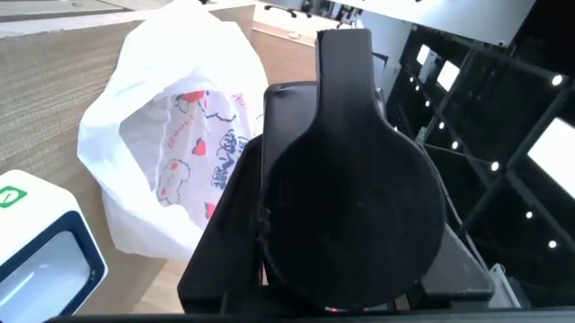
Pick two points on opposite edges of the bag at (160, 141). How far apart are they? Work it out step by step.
Physical size ~ 29.0 cm
Edge pixels: (109, 231), (229, 21)
Size in the image = sqrt((229 - 109)**2 + (231 - 21)**2) = 242 px
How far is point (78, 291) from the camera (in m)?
0.253
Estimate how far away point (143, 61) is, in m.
0.262
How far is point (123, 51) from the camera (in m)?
0.282
